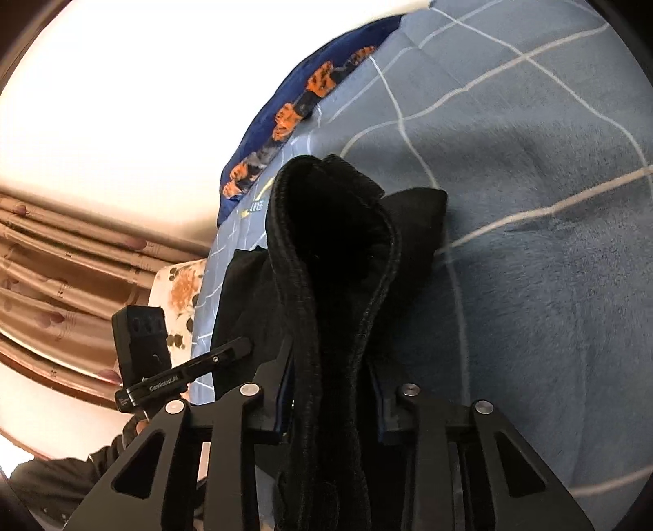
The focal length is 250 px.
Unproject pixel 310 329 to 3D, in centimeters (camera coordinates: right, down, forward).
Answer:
(-0.6, 1.8, 8.4)

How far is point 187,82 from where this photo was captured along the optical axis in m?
0.415

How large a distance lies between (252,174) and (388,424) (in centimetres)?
53.9

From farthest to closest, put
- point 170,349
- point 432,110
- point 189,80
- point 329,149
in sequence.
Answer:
point 170,349, point 189,80, point 329,149, point 432,110

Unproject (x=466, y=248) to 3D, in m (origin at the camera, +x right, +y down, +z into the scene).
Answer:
(0.068, -0.014, 0.109)

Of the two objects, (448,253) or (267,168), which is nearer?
(448,253)

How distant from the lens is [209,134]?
591 millimetres

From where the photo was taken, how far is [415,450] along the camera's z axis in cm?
5.3

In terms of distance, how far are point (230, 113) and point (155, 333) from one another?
0.575 metres

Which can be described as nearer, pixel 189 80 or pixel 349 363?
pixel 349 363

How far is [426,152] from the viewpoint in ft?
0.469

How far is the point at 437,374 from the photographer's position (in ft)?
0.344

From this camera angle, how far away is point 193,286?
860 mm

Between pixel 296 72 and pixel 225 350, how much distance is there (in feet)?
1.494

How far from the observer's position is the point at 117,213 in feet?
3.035

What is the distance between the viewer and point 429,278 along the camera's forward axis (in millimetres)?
123

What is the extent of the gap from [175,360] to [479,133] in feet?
3.223
